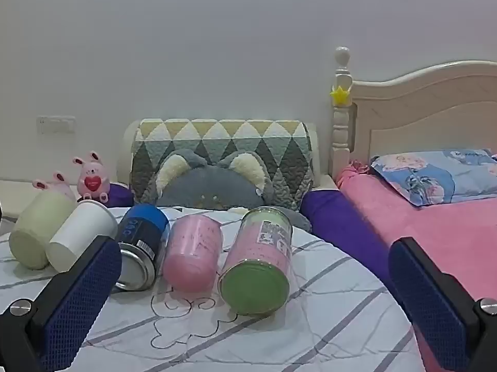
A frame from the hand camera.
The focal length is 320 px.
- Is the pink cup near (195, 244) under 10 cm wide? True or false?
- true
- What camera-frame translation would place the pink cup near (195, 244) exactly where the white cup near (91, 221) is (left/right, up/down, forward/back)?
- 13.5 cm left, then 1.0 cm up, then 3.2 cm forward
